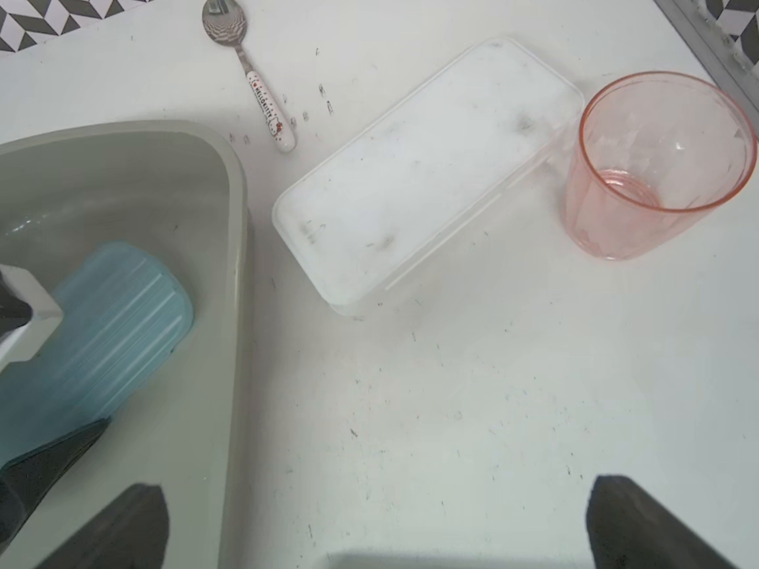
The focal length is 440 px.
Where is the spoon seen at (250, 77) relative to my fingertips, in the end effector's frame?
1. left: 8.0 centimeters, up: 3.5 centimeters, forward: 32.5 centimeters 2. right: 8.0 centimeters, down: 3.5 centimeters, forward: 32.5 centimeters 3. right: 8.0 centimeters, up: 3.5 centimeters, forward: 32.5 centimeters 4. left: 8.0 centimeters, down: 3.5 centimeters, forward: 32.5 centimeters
1

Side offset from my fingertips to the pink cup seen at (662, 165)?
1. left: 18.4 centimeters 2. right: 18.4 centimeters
2

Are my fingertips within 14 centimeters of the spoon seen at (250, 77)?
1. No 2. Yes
1

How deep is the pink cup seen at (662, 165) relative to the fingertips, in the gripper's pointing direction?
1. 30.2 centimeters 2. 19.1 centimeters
2

